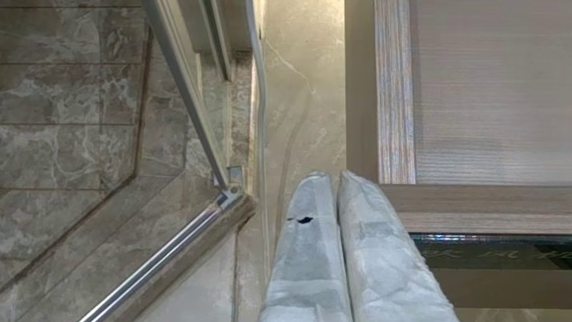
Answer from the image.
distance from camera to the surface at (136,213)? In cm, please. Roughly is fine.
54 centimeters
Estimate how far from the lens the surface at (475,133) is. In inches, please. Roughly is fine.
14 inches
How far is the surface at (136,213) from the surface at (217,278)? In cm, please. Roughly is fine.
10 centimeters
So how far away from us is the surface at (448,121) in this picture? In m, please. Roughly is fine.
0.36 meters
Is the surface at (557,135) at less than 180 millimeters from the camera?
No
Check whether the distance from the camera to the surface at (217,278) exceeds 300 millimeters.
Yes
